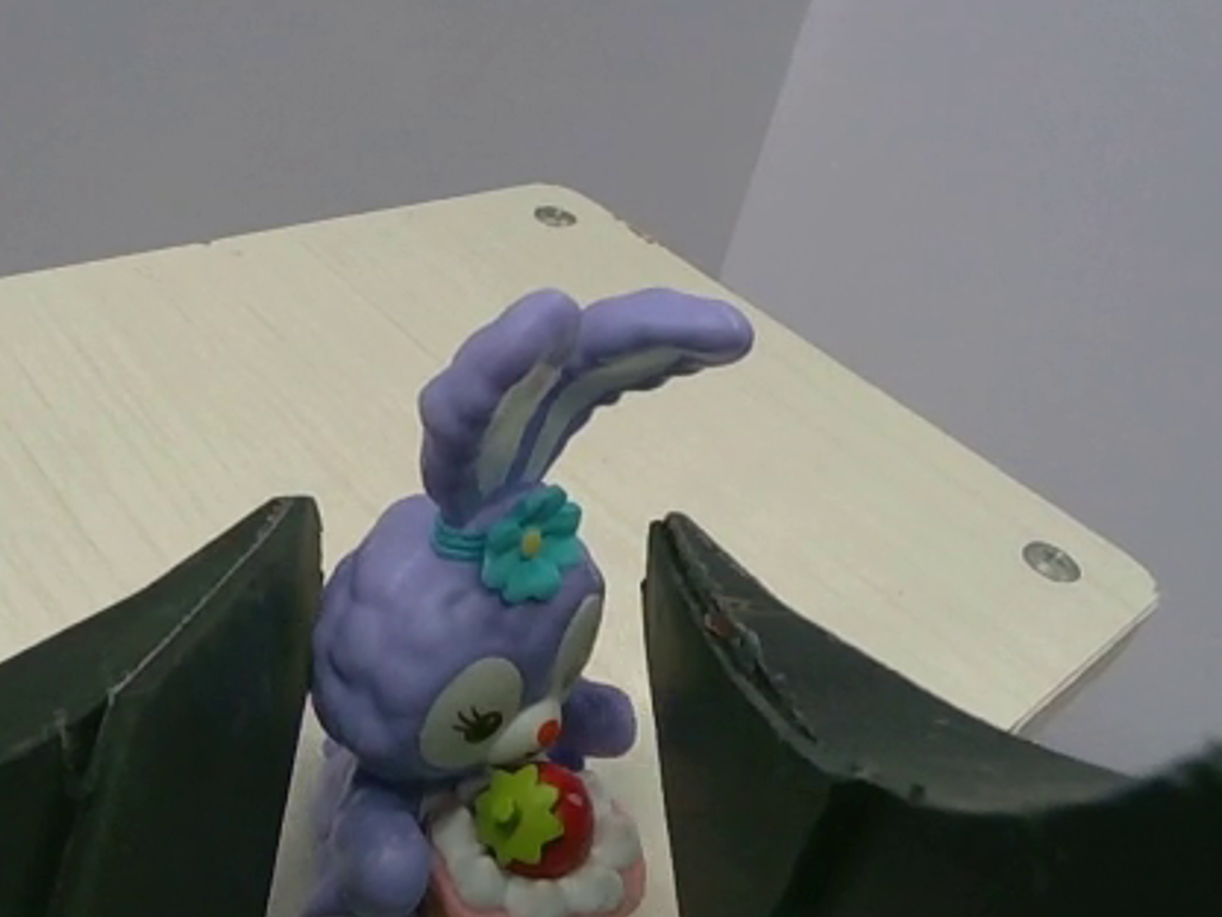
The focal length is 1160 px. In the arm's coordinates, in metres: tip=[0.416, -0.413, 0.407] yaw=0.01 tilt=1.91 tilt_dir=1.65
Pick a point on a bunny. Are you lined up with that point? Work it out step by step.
Bunny: at (459, 615)
Going straight down, the gripper lands at: (425, 748)
Error right in the image ≈ -0.002 m
Error up in the image ≈ -0.025 m (as if seen from straight overhead; perspective puts the point's pixel above the landing spot)
Image right, in the arm's axes = (cos(yaw), sin(yaw)) = (cos(0.01), sin(0.01)) = (1.000, 0.010)
Image up, in the arm's axes = (-sin(yaw), cos(yaw)) = (-0.010, 1.000)
Move = error right × image right + error up × image up = -0.002 × (1.000, 0.010) + (-0.025) × (-0.010, 1.000) = (-0.002, -0.025) m
New position = tip + move = (0.416, -0.413) + (-0.002, -0.025) = (0.414, -0.438) m
Distance to move = √((-0.002)² + (-0.025)²) = 0.025 m
Lined up (within 0.02 m)? 0.025 ≥ 0.02, so no
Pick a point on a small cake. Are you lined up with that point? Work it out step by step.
Small cake: at (539, 871)
Going straight down, the gripper lands at: (425, 748)
Error right in the image ≈ 0.012 m
Error up in the image ≈ -0.036 m
Image right, in the arm's axes = (cos(yaw), sin(yaw)) = (cos(0.01), sin(0.01)) = (1.000, 0.010)
Image up, in the arm's axes = (-sin(yaw), cos(yaw)) = (-0.010, 1.000)
Move = error right × image right + error up × image up = 0.012 × (1.000, 0.010) + (-0.036) × (-0.010, 1.000) = (0.012, -0.036) m
New position = tip + move = (0.416, -0.413) + (0.012, -0.036) = (0.428, -0.449) m
Distance to move = √(0.012² + (-0.036)²) = 0.038 m
Lined up (within 0.02 m)? 0.038 ≥ 0.02, so no
